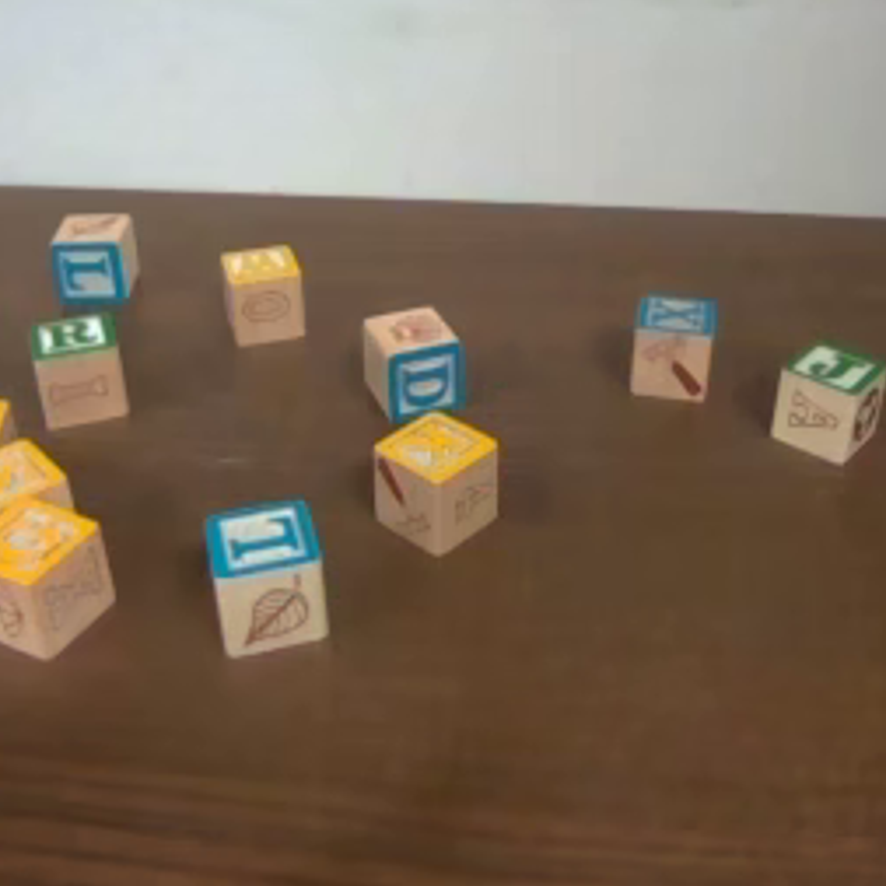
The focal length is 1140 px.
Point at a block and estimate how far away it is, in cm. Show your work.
Location: (264, 544)
Endpoints: (257, 506), (280, 647)
Size in pixels = √((280 - 257)² + (647 - 506)²) = 143 px
Real size ≈ 4.2 cm
Depth = focal length · real size / size in pixels = 1140 · 4.2 / 143 = 33.5 cm
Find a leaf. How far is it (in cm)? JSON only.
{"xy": [278, 614], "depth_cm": 33.1}
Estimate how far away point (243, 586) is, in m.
0.321
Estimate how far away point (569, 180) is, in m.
0.622
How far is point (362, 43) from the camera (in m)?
0.592
